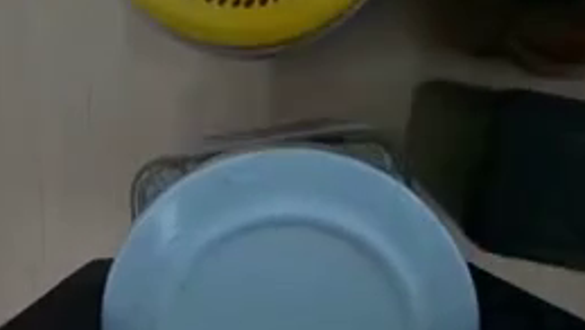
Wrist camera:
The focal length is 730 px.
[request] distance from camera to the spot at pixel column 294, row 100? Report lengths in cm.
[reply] 22.1
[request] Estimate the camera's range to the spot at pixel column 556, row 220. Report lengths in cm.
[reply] 14.1
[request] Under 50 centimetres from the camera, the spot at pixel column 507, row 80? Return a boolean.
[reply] True
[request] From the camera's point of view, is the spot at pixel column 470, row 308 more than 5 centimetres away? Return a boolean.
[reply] True
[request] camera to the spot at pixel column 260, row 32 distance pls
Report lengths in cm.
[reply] 11.1
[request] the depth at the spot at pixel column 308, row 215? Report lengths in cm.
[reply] 8.2
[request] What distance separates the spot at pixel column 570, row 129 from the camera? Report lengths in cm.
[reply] 13.9
